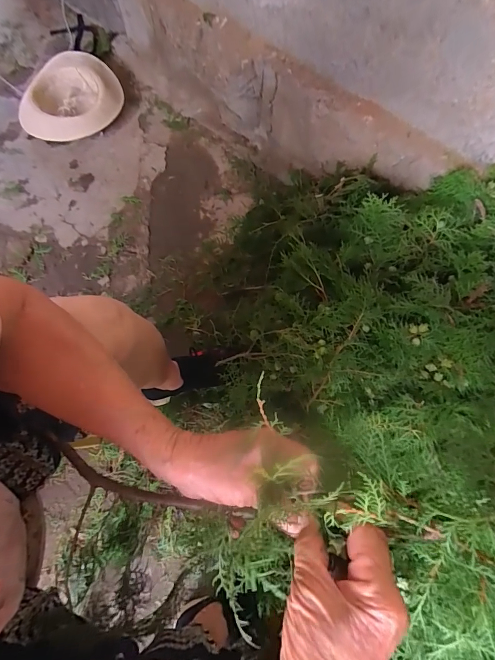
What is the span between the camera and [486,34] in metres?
0.52

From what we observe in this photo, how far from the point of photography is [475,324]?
55.9 cm

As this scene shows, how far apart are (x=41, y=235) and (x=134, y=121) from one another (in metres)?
0.45

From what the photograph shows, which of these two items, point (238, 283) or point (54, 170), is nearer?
point (238, 283)

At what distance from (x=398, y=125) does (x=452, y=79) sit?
0.11 m

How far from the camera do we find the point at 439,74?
0.58m

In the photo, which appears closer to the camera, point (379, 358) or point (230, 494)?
point (230, 494)

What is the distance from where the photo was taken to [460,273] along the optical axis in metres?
0.58

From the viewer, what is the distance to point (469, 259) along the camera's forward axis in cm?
56.5

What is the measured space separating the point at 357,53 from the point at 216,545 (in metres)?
0.95

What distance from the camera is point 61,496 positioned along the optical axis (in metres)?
0.71

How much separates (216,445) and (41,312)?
18.1 cm

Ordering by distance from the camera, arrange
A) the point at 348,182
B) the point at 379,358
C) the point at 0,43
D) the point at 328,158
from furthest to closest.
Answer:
the point at 0,43
the point at 328,158
the point at 348,182
the point at 379,358

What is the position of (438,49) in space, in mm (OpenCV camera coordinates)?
(305, -448, 577)

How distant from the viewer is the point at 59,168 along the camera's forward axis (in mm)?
1025

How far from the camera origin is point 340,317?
0.63m

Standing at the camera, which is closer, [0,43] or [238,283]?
[238,283]

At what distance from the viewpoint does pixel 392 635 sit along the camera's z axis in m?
0.21

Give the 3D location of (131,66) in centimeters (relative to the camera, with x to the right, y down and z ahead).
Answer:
(-37.6, -85.1, 116.5)

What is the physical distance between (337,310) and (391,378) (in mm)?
147

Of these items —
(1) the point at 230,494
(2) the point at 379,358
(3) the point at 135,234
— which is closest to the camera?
(1) the point at 230,494

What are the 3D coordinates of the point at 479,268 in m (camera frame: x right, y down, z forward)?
(0.355, -0.094, 0.553)

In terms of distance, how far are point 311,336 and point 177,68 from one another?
34.94 inches
